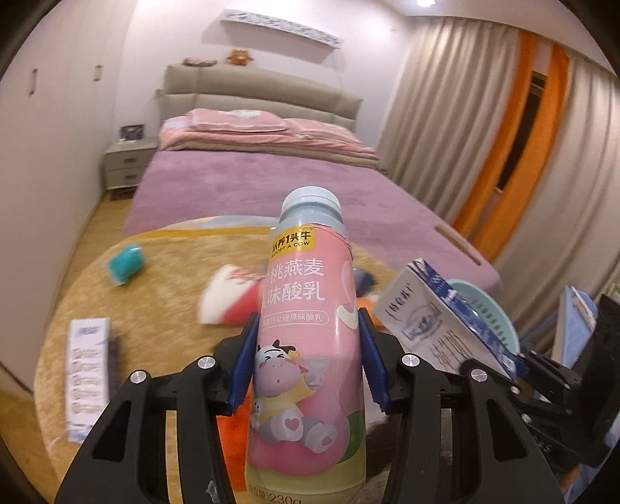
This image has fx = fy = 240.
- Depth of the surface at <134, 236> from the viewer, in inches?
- The surface at <134, 236> lies at roughly 12.0 in from the camera.
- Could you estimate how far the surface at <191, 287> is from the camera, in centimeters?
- The camera is separated from the surface at <191, 287> by 27.9 cm.
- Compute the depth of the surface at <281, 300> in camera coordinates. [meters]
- The surface at <281, 300> lies at roughly 0.096 m from the camera.
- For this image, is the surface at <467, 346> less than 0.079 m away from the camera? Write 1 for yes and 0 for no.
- 0
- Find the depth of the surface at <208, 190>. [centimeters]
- The surface at <208, 190> is at a depth of 88.1 cm.
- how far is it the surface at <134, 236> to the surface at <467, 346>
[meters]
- From the surface at <134, 236> to the surface at <467, 346> it is 0.439 m.
